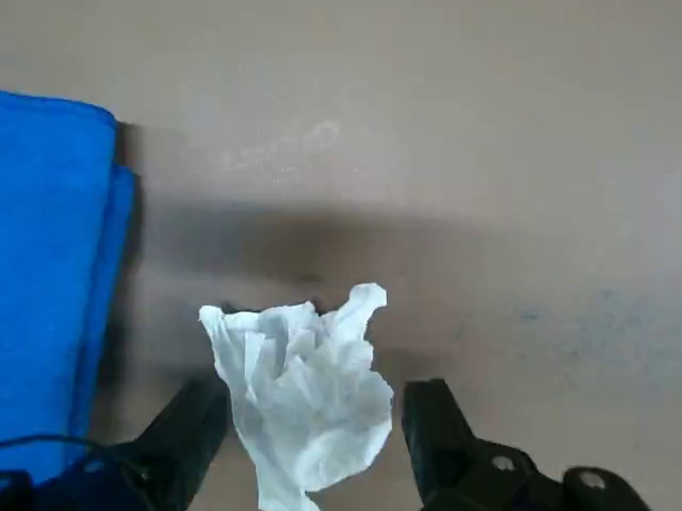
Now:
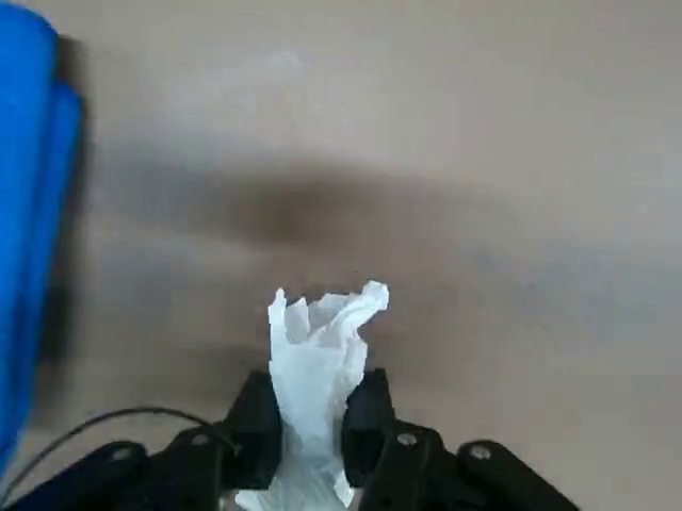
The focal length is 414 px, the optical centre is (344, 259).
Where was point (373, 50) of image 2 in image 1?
[408, 117]
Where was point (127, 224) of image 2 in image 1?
[176, 291]
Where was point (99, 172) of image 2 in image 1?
[150, 243]
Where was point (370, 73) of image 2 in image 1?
[406, 138]
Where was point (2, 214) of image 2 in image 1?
[65, 290]
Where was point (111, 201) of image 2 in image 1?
[161, 270]
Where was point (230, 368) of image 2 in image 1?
hidden
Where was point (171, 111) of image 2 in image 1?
[218, 182]
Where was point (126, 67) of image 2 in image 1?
[177, 145]
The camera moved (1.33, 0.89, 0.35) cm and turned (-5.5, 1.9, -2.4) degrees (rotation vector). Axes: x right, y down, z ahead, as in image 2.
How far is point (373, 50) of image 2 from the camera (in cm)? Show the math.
Match in image 1: (408, 117)
Lens distortion: small
Corrected for the turn = (408, 117) rotated by (5.5, -1.9, 2.4) degrees = (403, 74)
Shift in x = 403 - 373 = 30 px
Pixels from centre = 403 - 344 = 59 px
Depth = (focal length * move right - pixels from centre * move ahead) / shift = (414 * 1.33 - 59 * 0.35) / 30 = (550.62 - 20.65) / 30 = 529.97 / 30 = 17.7 cm
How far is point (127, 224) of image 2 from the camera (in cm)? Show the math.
Match in image 1: (176, 291)
Lens distortion: small
Corrected for the turn = (176, 291) rotated by (5.5, -1.9, 2.4) degrees = (160, 244)
Shift in x = 160 - 127 = 33 px
Pixels from centre = 160 - 344 = -184 px
Depth = (focal length * move right - pixels from centre * move ahead) / shift = (414 * 1.33 - (-184) * 0.35) / 33 = (550.62 - (-64.4)) / 33 = 615.02 / 33 = 18.6 cm
